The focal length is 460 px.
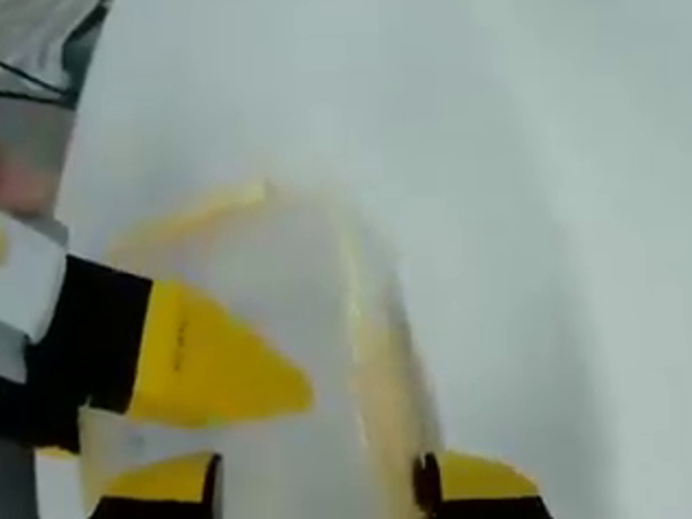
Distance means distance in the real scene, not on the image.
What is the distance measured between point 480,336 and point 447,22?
18.3 centimetres

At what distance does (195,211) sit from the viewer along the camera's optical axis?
256 millimetres

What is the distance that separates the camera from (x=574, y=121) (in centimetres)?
20.2

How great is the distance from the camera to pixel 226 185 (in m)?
0.255

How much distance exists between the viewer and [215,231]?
247 millimetres

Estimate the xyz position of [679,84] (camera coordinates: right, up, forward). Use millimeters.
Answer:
(182, 90, 188)

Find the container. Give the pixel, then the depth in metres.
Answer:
[285, 430], 0.198 metres

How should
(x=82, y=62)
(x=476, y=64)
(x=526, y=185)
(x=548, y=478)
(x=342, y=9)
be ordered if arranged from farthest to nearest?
1. (x=82, y=62)
2. (x=342, y=9)
3. (x=476, y=64)
4. (x=526, y=185)
5. (x=548, y=478)

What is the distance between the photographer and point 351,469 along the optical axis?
18.3cm

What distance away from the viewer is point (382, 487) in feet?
0.580

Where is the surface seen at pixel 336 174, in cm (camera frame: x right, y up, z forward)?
(-0.5, 4.4, 23.4)

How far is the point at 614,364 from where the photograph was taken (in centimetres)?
16.3

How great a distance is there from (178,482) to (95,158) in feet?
0.970

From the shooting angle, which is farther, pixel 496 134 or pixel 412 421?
pixel 496 134

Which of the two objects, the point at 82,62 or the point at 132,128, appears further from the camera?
the point at 82,62

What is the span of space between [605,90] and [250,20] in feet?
0.810

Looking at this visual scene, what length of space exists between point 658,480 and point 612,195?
0.414 ft

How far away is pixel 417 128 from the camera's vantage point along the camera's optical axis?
0.752 ft
